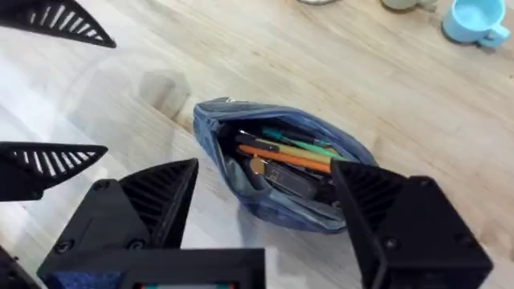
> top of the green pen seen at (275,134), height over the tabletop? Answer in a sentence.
Its top is 50 mm up.
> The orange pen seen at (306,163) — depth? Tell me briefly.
About 330 mm.
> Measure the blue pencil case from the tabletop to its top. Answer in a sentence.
It stands 99 mm high.
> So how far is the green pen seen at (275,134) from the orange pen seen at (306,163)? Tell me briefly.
Around 48 mm.
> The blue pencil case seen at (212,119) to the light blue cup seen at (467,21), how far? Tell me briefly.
approx 330 mm
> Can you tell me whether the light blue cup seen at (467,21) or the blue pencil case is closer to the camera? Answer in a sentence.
The blue pencil case is nearer the lens.
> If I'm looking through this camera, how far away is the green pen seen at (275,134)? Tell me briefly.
About 338 mm.
